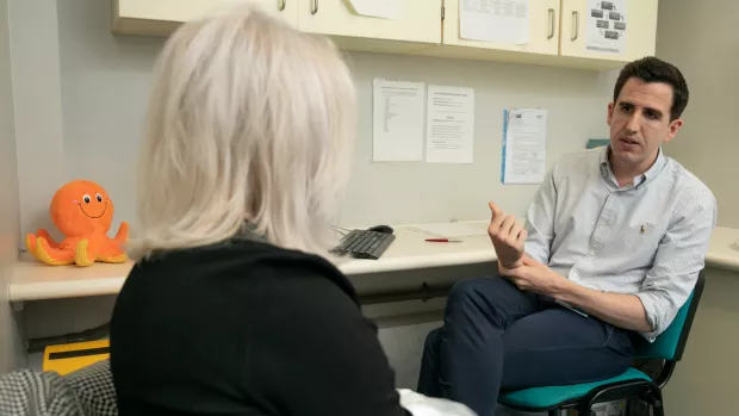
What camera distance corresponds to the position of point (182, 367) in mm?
633

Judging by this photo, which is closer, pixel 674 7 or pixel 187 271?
pixel 187 271

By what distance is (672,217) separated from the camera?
1.58 meters

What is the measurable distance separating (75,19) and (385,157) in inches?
45.9

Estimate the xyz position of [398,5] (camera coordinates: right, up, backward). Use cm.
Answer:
(10, 67, -187)

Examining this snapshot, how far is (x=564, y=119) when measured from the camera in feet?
8.63

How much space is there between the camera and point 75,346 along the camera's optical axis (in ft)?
4.96

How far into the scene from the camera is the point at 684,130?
8.68 feet

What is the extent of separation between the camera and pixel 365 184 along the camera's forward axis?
2.27 meters

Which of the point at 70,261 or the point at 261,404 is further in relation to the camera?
the point at 70,261

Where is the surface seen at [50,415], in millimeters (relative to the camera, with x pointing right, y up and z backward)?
(-380, -247, -679)

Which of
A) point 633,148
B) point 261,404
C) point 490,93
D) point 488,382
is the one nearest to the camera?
point 261,404

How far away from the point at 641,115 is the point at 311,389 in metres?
1.41

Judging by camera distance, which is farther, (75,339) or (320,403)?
(75,339)

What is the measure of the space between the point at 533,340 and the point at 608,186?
0.56 metres

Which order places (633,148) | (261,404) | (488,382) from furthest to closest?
1. (633,148)
2. (488,382)
3. (261,404)

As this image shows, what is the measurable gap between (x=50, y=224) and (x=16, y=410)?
123cm

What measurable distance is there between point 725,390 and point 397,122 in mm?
1476

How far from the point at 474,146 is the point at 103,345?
5.31 ft

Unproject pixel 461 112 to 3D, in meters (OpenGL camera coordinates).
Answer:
(0.39, 0.40, -2.39)

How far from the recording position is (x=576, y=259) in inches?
67.7

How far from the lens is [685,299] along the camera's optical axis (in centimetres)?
149

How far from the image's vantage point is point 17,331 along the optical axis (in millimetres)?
1528
